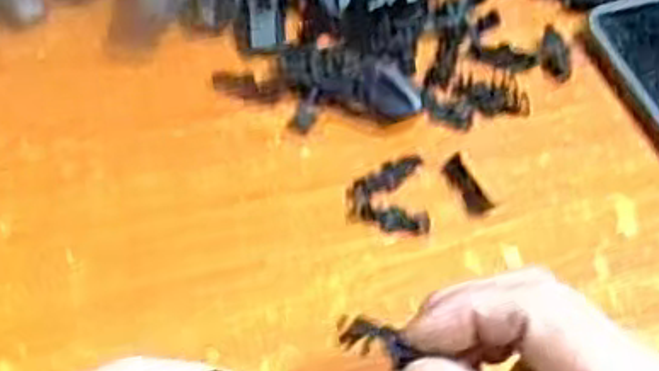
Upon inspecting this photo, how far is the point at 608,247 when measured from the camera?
1.519 feet

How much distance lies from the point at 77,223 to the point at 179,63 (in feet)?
0.34

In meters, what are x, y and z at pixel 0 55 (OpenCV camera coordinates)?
(-0.159, -0.062, 0.558)

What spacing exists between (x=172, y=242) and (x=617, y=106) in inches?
8.71

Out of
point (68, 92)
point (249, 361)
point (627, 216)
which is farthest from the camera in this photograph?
point (68, 92)

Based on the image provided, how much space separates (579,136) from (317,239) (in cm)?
13.7

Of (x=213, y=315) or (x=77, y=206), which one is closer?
(x=213, y=315)

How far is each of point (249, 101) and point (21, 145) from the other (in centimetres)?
10.5

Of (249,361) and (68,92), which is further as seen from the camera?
(68,92)

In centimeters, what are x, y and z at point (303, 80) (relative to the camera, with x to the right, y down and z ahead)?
(-1.2, -5.0, 53.3)

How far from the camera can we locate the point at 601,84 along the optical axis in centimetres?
53.5

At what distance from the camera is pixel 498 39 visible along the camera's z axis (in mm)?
556

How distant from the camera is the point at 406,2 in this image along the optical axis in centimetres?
55.6

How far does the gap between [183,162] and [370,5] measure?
0.13 m

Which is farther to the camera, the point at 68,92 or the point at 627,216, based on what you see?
the point at 68,92

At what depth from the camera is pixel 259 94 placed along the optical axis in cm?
52.9

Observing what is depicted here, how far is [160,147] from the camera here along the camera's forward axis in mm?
510

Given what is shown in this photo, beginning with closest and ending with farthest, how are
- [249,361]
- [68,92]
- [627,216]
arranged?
[249,361]
[627,216]
[68,92]

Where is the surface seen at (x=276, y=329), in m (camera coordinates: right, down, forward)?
(-0.021, 0.058, 0.437)

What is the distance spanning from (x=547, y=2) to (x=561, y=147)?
3.98 inches

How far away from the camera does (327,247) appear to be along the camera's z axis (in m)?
0.47

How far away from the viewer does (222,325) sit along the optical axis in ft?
1.44

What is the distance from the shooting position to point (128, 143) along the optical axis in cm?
51.3
